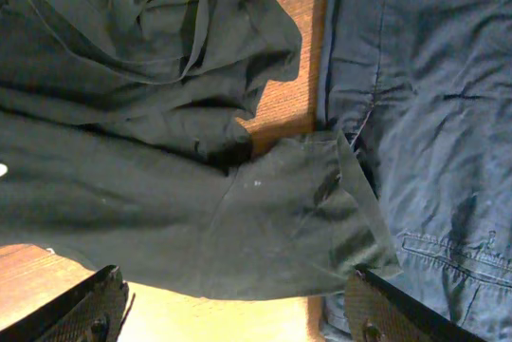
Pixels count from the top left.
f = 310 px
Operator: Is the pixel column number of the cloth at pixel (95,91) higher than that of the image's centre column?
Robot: no
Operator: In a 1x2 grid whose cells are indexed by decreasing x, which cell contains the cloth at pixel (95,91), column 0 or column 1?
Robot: column 1
